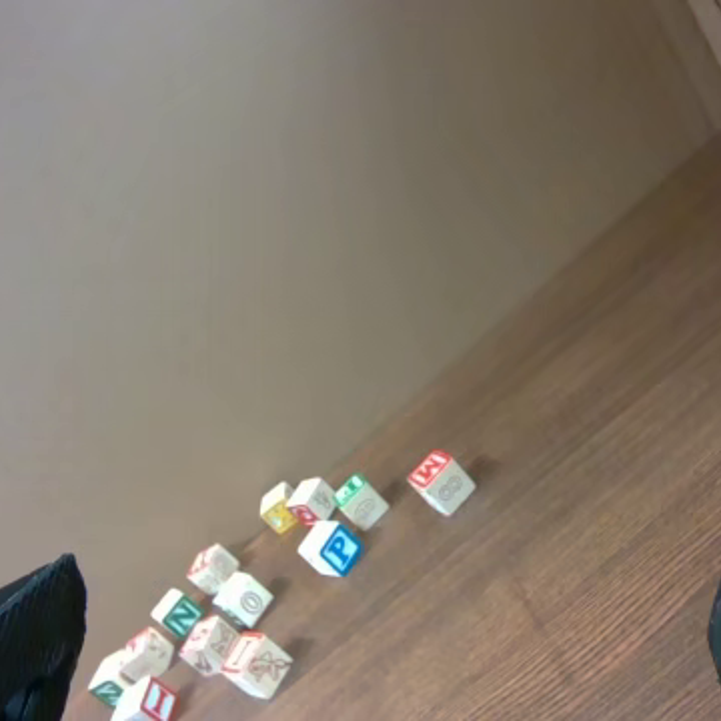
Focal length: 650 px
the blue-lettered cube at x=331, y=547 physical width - 4 centimeters
